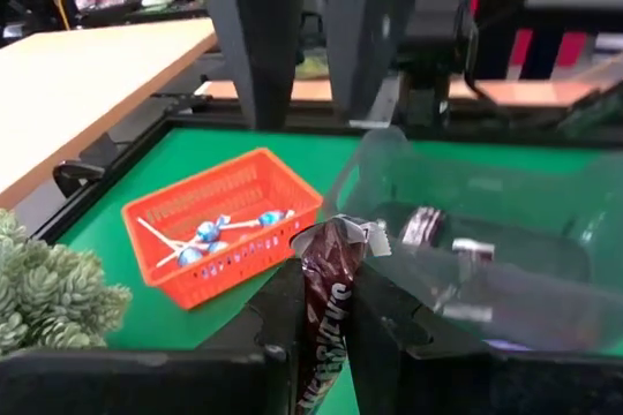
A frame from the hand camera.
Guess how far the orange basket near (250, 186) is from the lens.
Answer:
About 394 mm.
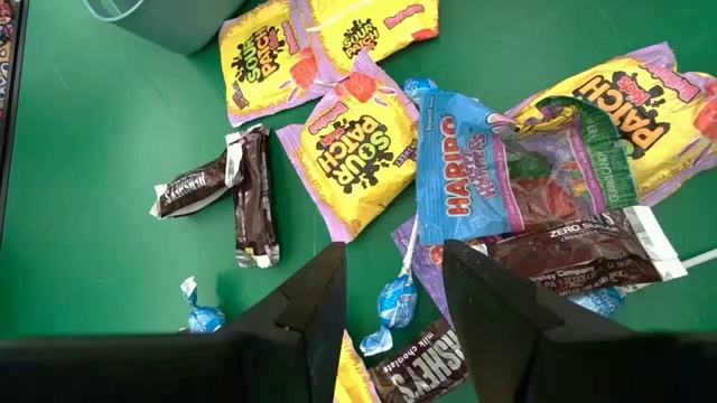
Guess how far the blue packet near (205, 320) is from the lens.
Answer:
About 212 mm.
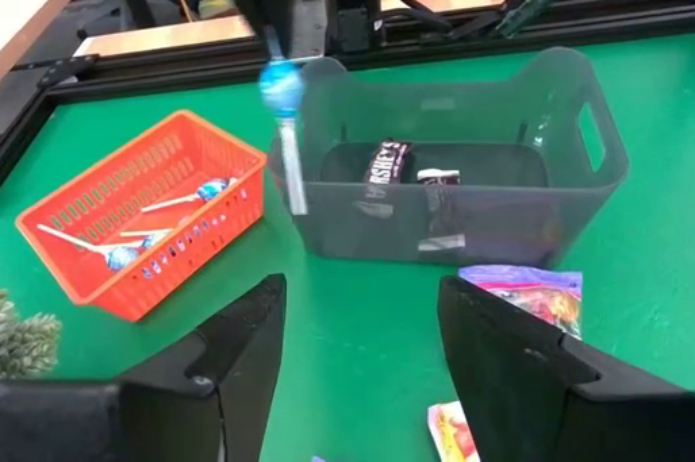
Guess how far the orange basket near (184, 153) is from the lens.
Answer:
About 378 mm.
